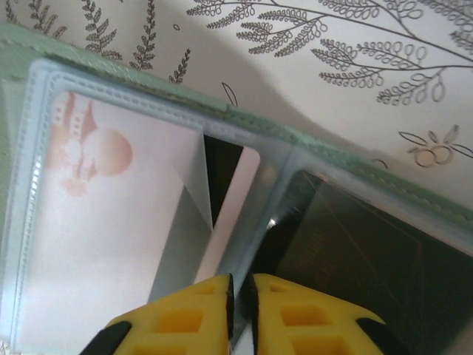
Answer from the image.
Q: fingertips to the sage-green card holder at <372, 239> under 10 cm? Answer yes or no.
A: yes
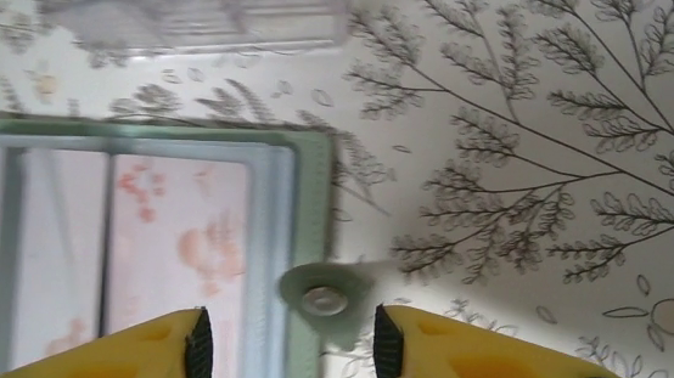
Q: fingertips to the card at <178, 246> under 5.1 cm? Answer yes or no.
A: no
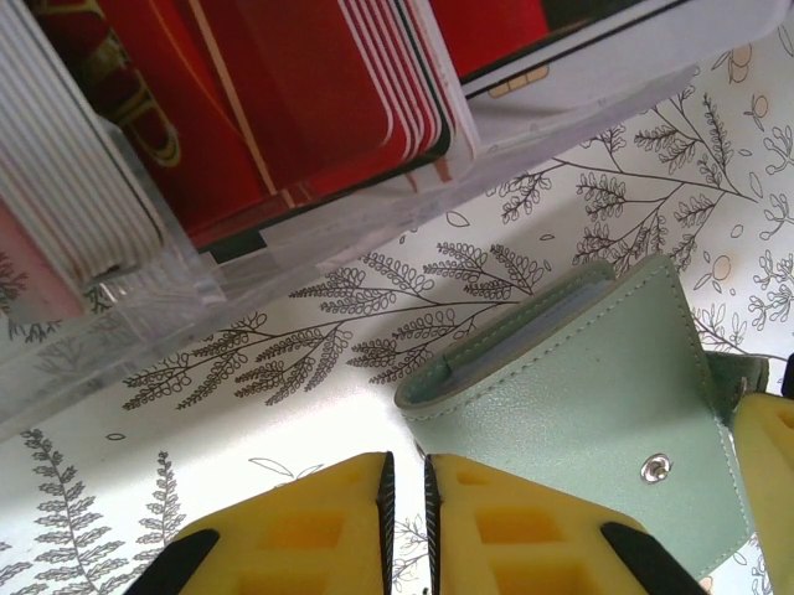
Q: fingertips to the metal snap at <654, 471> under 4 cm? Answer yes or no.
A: no
